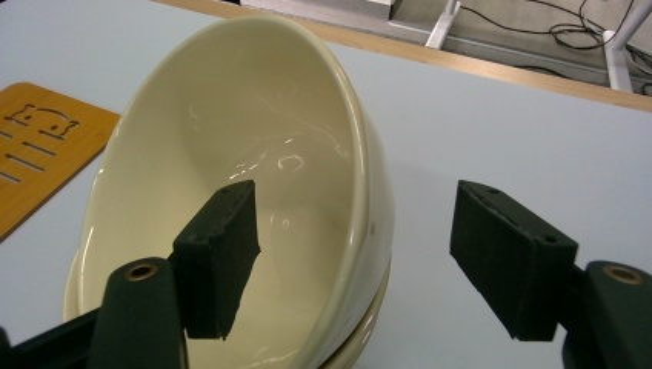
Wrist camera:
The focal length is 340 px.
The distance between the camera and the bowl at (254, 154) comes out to sixteen centimetres.
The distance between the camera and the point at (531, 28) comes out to one hundred seventy centimetres.
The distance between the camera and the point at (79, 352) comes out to six centimetres.
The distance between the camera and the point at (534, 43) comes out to one hundred sixty-one centimetres.
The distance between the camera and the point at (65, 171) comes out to twenty-six centimetres.
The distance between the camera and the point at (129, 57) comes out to thirty-five centimetres.
